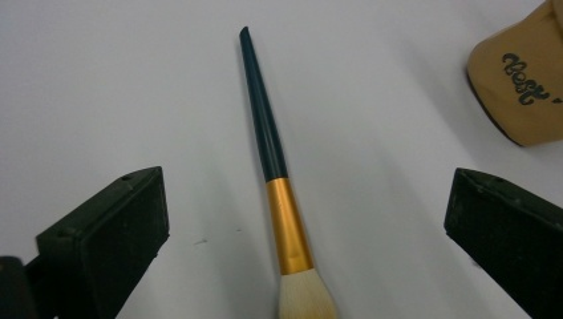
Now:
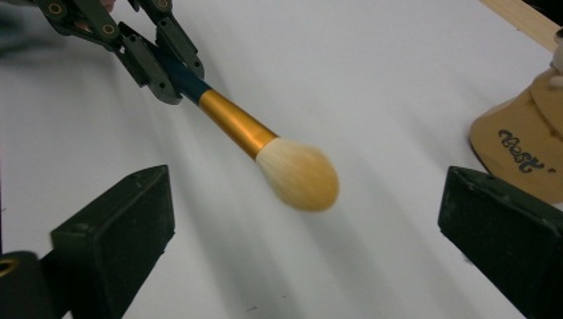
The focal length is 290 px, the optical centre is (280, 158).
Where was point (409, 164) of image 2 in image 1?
[396, 92]
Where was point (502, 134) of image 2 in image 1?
[506, 60]
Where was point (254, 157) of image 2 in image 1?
moved
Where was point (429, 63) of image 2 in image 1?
out of view
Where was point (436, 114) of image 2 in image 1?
[432, 39]
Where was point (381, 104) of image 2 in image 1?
[371, 23]
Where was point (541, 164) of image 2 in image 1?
[546, 93]
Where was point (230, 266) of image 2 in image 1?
[179, 195]
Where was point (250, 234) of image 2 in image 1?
[204, 161]
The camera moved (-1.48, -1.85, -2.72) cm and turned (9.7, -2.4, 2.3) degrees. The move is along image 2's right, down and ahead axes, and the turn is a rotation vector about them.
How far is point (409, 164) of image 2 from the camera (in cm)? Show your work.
In image 1: (396, 92)
Lens distortion: small
Without the rotation = (396, 92) rotated by (-9.7, 2.4, -2.3) degrees = (405, 137)
Shift in y = 137 - 164 = -27 px
Pixels from centre = 137 - 158 = -21 px
Depth = (focal length · move down - pixels from centre · move ahead) / shift = (290 · (-1.85) - (-21) · (-2.72)) / (-27) = (-536.5 - 57.12) / (-27) = -593.62 / (-27) = 22.0 cm
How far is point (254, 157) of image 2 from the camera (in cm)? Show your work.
In image 1: it moved, so can't triangulate
Depth ≈ 12.6 cm
